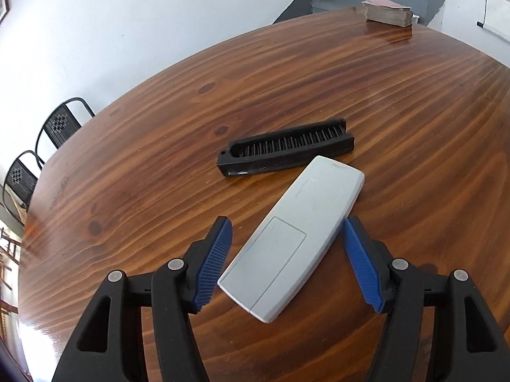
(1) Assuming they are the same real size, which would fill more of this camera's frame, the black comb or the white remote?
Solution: The white remote.
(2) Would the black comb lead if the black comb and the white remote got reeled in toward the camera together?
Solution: No.
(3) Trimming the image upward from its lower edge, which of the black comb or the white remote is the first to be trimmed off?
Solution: The white remote.
